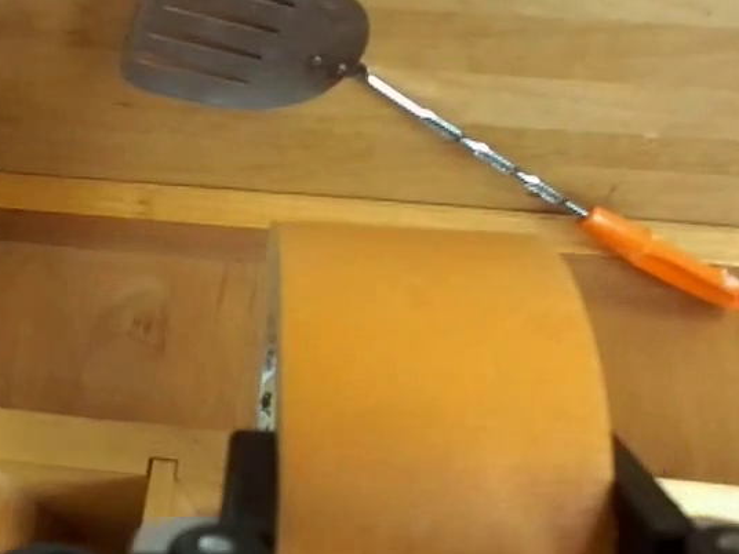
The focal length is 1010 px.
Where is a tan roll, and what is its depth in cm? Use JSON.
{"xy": [446, 460], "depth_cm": 14.7}
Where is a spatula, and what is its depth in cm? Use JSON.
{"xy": [250, 33], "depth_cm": 33.4}
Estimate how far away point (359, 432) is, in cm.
14.8
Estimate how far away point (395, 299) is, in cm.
16.3
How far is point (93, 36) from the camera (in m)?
0.370
